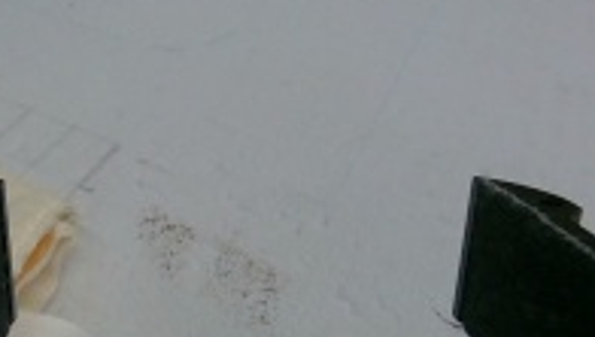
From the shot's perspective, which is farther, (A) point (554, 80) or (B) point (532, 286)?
(A) point (554, 80)

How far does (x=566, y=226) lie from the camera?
89mm

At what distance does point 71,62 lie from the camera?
0.261 metres

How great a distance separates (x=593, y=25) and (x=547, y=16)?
0.020 meters

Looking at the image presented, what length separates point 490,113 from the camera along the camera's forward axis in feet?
0.898

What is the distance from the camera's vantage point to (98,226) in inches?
7.88

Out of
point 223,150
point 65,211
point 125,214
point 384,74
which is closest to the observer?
point 65,211

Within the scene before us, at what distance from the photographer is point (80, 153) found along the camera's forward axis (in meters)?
0.222

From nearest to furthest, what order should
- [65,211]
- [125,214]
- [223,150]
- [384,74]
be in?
[65,211] < [125,214] < [223,150] < [384,74]

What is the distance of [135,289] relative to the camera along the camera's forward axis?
18.5 cm

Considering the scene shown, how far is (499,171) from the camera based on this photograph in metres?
0.249

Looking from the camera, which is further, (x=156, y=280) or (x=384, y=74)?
(x=384, y=74)

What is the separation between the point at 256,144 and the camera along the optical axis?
240mm

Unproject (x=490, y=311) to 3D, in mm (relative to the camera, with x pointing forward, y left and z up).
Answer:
(101, -27, -21)

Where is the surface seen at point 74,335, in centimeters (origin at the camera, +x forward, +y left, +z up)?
(17.0, 6.0, -4.5)

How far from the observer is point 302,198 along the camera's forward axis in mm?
223

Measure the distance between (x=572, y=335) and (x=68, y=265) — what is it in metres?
0.143

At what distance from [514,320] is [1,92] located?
209mm

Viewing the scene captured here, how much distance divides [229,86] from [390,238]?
9.1 centimetres

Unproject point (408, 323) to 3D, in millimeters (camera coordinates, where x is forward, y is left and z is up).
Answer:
(193, -30, -44)

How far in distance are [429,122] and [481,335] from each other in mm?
167

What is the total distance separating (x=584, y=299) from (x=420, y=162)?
0.540 feet

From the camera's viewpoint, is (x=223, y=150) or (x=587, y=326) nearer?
(x=587, y=326)
